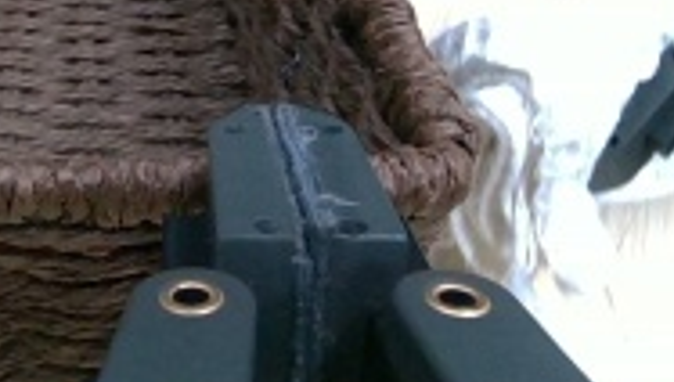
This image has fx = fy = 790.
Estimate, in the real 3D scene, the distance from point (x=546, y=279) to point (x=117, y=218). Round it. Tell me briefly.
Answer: That's roughly 0.13 meters.
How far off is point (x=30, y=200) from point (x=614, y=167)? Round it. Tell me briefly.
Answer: That's roughly 0.16 meters.
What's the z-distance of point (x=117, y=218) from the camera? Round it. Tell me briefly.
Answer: Looks like 0.11 meters.
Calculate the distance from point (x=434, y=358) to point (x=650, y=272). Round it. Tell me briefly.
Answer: About 0.23 meters apart.
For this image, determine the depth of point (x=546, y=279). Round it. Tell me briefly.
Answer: Point (x=546, y=279) sits about 0.21 meters away.
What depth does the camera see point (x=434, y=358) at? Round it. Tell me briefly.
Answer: About 0.07 meters from the camera.
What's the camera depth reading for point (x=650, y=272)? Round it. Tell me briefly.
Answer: About 0.28 meters.
